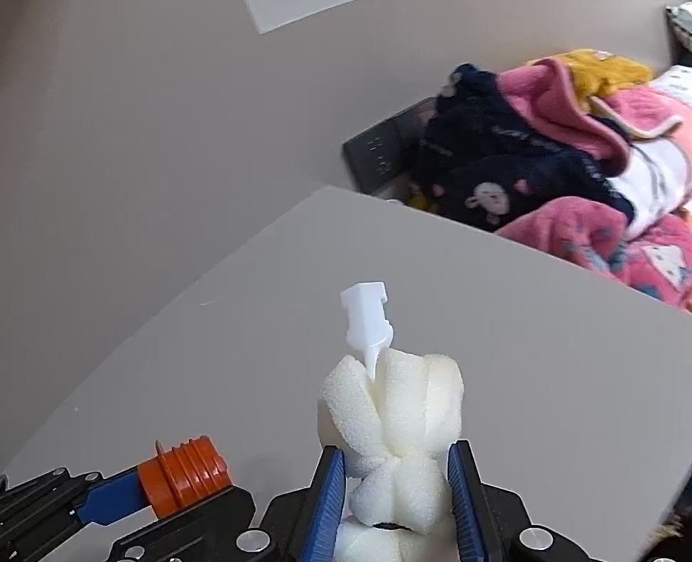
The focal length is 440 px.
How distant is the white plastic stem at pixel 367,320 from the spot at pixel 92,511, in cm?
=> roughly 14.0 centimeters
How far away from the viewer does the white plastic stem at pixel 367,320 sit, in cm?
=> roughly 15.8 centimeters
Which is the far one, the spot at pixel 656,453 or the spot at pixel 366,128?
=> the spot at pixel 366,128
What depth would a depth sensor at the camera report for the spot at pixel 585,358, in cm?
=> roughly 23.7 centimeters
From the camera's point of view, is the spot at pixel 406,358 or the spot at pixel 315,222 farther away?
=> the spot at pixel 315,222
